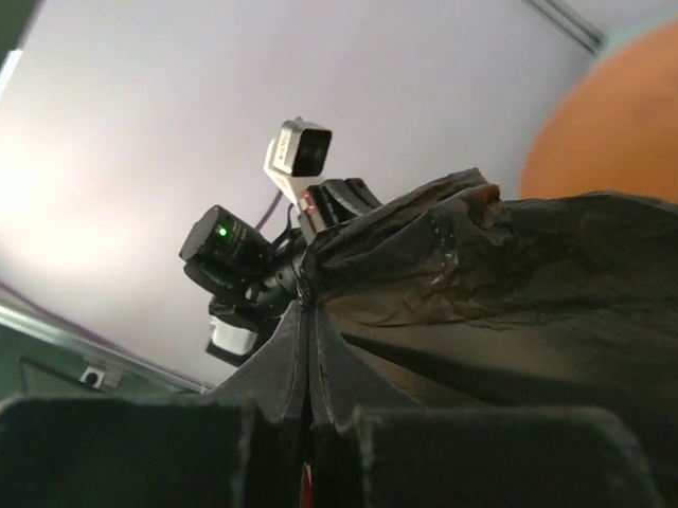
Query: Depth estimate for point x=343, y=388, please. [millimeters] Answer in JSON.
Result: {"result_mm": 76}
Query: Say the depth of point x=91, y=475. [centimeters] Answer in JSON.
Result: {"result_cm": 3}
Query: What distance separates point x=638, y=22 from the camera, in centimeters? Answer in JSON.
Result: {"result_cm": 90}
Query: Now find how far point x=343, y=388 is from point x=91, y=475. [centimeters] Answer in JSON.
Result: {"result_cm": 5}
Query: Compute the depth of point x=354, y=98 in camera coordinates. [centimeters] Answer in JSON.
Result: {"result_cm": 89}
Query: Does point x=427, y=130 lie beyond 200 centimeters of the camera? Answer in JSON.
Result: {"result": false}
